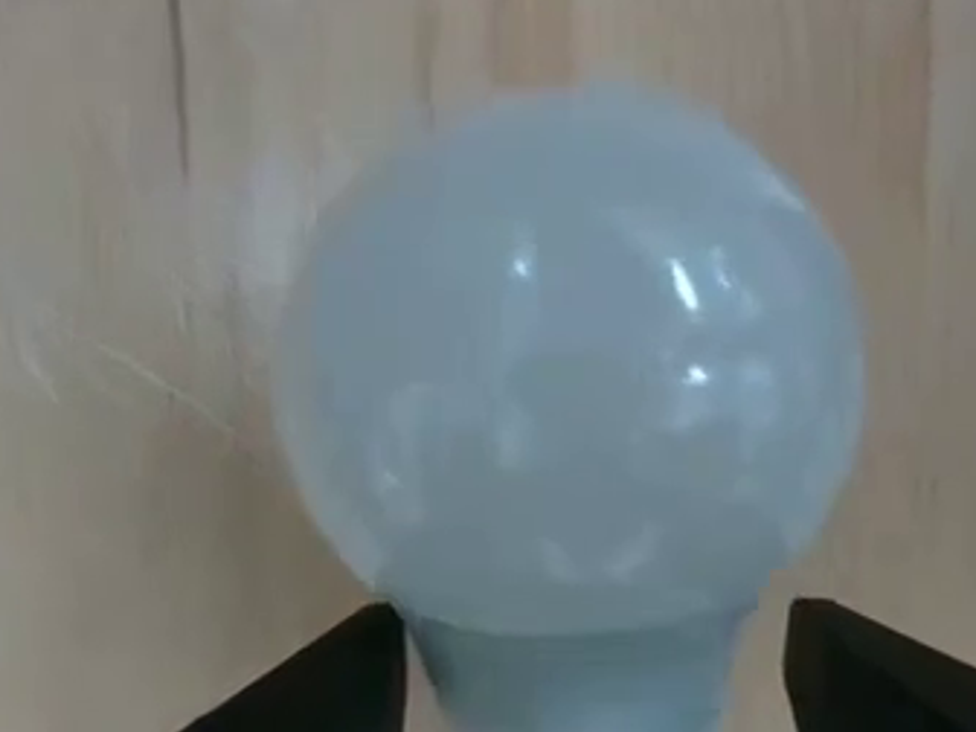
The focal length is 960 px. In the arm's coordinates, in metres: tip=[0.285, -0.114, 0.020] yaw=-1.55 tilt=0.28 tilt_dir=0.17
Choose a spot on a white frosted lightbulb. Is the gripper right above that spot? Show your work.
White frosted lightbulb: at (567, 428)
Spot straight below the gripper: (622, 645)
Error right in the picture ≈ -0.005 m
Error up in the picture ≈ 0.025 m
Picture right, in the arm's axes = (cos(yaw), sin(yaw)) = (cos(-1.55), sin(-1.55)) = (0.021, -1.000)
Picture up, in the arm's axes = (-sin(yaw), cos(yaw)) = (1.000, 0.021)
Move = error right × picture right + error up × picture up = -0.005 × (0.021, -1.000) + 0.025 × (1.000, 0.021) = (0.025, 0.006) m
Goal = tip + move = (0.285, -0.114) + (0.025, 0.006) = (0.310, -0.108) m
Length of the move = √(0.025² + 0.006²) = 0.026 m
Lined up (within 0.02 m)? 0.026 ≥ 0.02, so no
